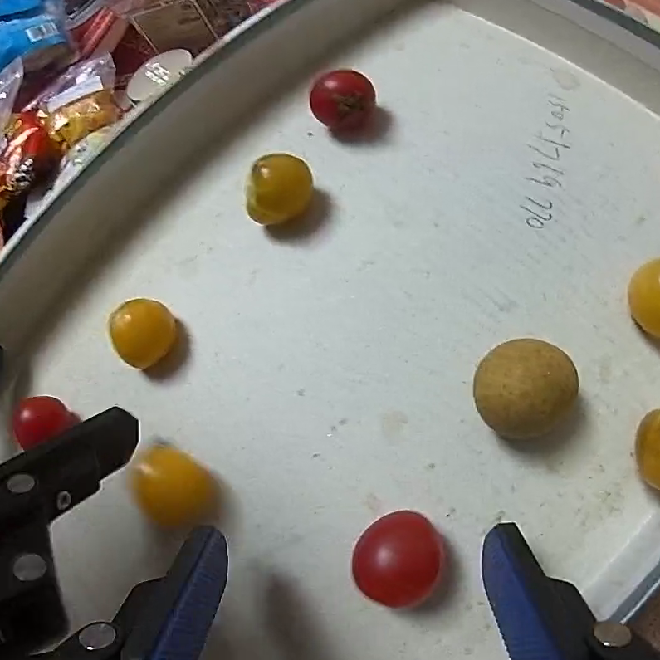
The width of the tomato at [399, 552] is 0.9 inches.
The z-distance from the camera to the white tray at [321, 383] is 5.7 inches.
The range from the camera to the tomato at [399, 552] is 4.5 inches.
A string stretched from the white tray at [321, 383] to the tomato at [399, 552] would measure 2.2 inches.
